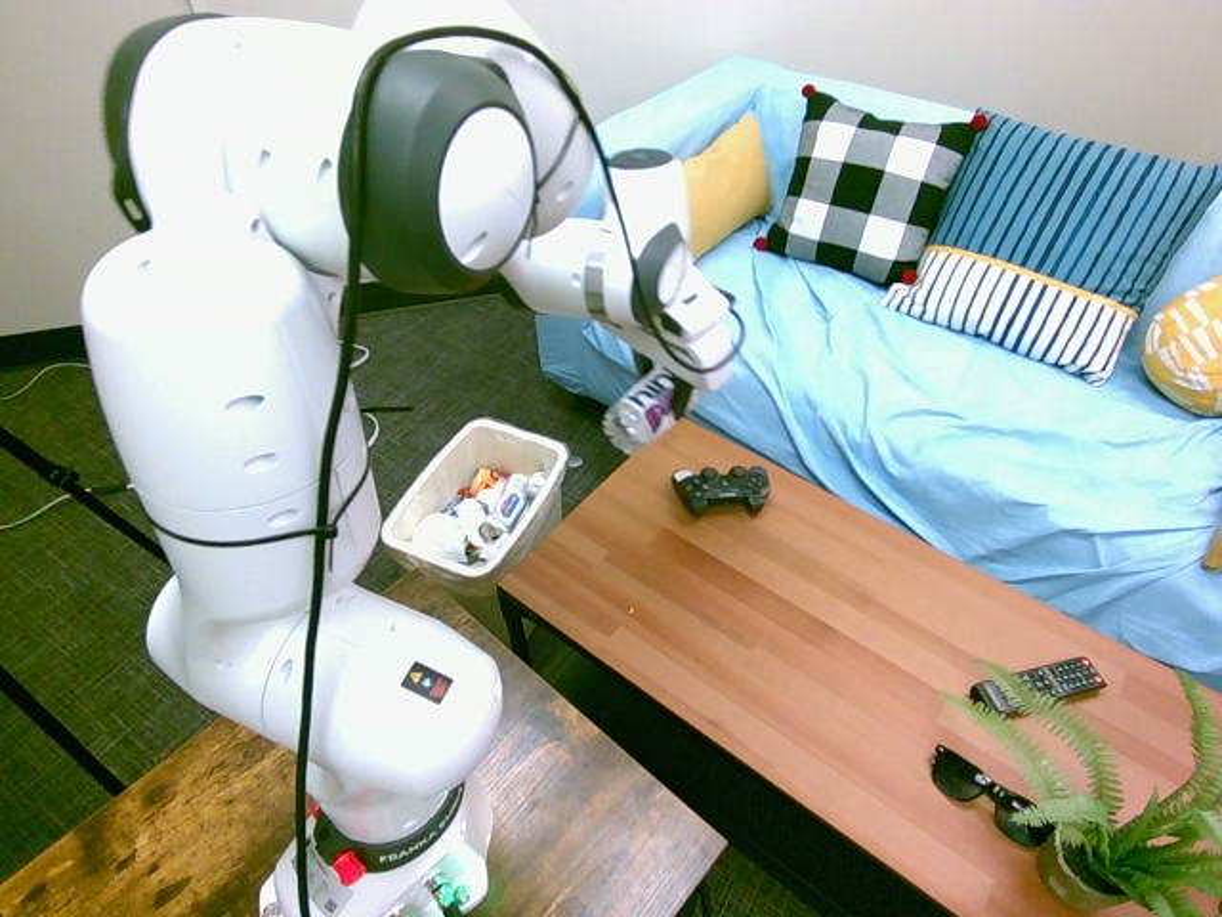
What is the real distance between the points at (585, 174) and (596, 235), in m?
0.20
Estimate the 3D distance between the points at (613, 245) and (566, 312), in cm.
8.8
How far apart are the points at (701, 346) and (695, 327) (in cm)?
2.5
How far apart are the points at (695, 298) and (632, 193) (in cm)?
14.5
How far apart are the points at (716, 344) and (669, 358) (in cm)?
7.8
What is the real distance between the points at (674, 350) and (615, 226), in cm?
19.8
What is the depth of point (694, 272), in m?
0.82
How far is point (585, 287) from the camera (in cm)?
70.4
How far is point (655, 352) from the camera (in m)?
0.89
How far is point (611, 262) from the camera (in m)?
0.69
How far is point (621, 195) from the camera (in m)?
0.71
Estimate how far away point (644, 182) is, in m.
0.70
